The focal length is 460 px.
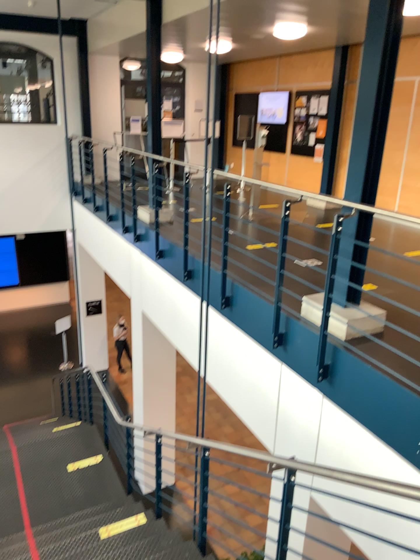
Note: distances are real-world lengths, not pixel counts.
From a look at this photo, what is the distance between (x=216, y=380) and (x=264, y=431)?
0.91 metres

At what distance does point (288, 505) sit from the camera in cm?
226

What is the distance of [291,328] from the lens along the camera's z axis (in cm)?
368

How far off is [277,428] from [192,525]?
1.09 m

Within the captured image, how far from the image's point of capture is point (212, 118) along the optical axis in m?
2.56

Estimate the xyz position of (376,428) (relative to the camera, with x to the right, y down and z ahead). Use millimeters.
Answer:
(1067, 989, 2963)

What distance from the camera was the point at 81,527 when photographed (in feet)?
13.3

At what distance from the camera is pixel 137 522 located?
153 inches

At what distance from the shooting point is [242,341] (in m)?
4.43

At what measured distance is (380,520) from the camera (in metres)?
2.97

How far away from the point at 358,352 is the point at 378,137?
145 cm

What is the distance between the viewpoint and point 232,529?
3.02 metres

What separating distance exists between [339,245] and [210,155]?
1.02 metres

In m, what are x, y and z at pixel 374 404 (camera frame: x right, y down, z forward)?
(1.05, 0.83, 2.95)

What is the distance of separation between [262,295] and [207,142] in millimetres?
2018

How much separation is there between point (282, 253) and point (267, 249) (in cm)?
144

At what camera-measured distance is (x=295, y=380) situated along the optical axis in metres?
3.71

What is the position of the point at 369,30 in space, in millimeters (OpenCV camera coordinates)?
(1022, -1548, 2955)
